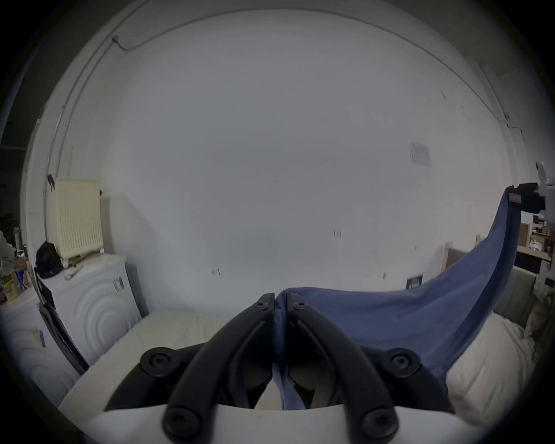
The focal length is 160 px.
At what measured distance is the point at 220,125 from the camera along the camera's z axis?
28.70 inches

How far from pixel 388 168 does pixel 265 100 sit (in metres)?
0.79

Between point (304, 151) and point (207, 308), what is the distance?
3.306 ft

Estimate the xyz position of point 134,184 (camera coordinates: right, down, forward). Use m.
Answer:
(-0.871, -0.231, 0.735)

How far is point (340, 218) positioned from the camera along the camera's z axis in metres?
0.80

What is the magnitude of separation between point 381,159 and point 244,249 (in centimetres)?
90.6

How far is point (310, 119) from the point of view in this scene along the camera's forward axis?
29.37 inches

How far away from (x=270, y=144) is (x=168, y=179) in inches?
22.55

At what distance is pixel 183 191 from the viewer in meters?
0.75

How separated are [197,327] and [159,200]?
2.303ft

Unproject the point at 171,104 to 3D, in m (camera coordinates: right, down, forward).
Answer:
(-0.650, -0.726, 0.697)

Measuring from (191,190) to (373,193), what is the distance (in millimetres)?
958

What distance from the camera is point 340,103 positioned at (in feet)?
2.44

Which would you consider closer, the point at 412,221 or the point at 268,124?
the point at 268,124

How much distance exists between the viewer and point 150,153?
723 millimetres

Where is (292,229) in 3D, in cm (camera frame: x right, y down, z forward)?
(6.8, 3.1, 79.0)

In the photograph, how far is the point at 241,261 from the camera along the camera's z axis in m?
0.80

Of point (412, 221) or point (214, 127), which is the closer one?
point (214, 127)

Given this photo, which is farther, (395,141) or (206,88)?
(395,141)

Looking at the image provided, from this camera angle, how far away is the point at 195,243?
77.9 centimetres

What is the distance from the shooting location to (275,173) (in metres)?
0.76
